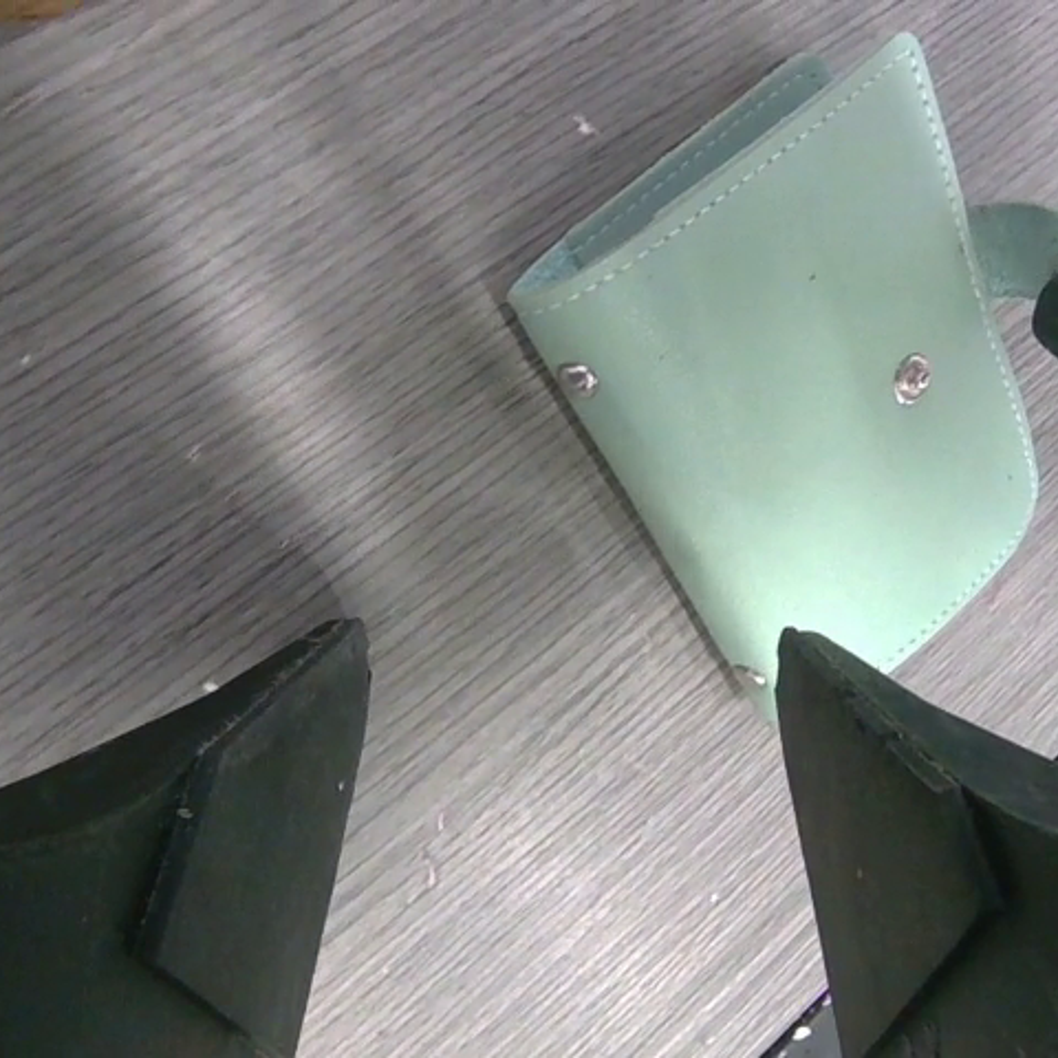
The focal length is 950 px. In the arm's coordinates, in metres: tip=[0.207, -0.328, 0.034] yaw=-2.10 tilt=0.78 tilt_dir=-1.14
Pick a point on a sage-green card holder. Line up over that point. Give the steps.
Sage-green card holder: pixel (759, 320)
Where the gripper would land: (508, 609)
Error right in the picture ≈ 0.036 m
Error up in the picture ≈ 0.050 m
Picture right, in the arm's axes = (cos(yaw), sin(yaw)) = (cos(-2.10), sin(-2.10)) = (-0.505, -0.863)
Picture up, in the arm's axes = (-sin(yaw), cos(yaw)) = (0.863, -0.505)
Move = error right * picture right + error up * picture up = 0.036 * (-0.505, -0.863) + 0.050 * (0.863, -0.505) = (0.025, -0.056) m
Goal = tip + move = (0.207, -0.328) + (0.025, -0.056) = (0.232, -0.384) m
Length of the move = sqrt(0.025^2 + (-0.056)^2) = 0.061 m
Lined up before moving (within 0.02 m)? 0.061 >= 0.02, so no
